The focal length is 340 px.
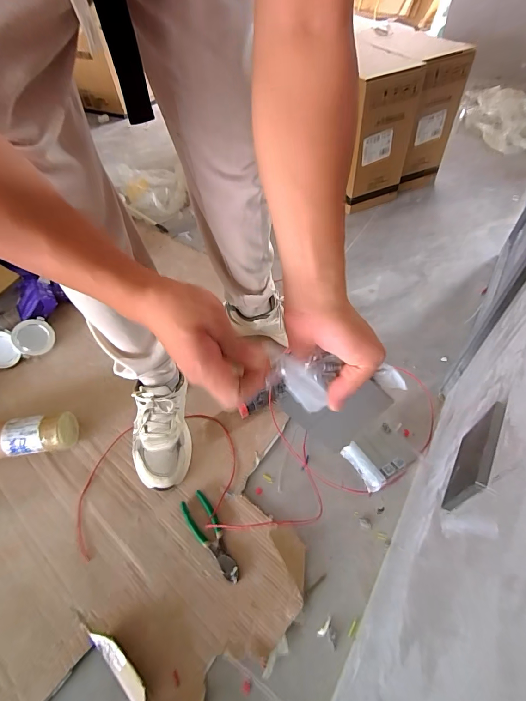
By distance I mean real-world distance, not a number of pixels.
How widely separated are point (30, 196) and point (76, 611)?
610 millimetres

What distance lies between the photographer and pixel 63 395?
0.79 m

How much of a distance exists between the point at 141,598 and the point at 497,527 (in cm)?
54.9

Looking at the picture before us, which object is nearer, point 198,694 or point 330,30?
point 330,30

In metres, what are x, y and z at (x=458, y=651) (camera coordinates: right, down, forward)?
(0.115, 0.177, 0.201)

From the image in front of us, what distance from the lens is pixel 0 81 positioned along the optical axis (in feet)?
1.03

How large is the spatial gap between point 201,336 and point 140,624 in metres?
0.51

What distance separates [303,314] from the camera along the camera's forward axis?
12.62 inches

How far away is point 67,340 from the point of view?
2.962 ft

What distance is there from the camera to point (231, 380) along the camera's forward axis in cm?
28.9

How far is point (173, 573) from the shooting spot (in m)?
0.57

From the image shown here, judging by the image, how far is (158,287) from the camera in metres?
0.30

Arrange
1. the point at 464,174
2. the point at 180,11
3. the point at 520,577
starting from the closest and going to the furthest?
the point at 520,577
the point at 180,11
the point at 464,174

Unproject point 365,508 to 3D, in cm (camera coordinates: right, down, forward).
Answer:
(18.3, 28.2, 61.2)

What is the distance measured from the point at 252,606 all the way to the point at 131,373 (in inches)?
16.84

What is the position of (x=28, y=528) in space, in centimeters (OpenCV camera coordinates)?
(-43.0, 32.6, 62.9)

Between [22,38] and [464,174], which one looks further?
[464,174]

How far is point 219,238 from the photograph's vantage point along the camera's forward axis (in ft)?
2.07

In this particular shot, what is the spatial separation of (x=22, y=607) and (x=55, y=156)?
0.67 m

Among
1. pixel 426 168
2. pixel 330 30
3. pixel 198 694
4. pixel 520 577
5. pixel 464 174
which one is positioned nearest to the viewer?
pixel 520 577

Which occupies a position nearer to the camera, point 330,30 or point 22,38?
point 330,30

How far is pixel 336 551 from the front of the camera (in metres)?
0.57

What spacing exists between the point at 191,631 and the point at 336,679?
0.22 meters
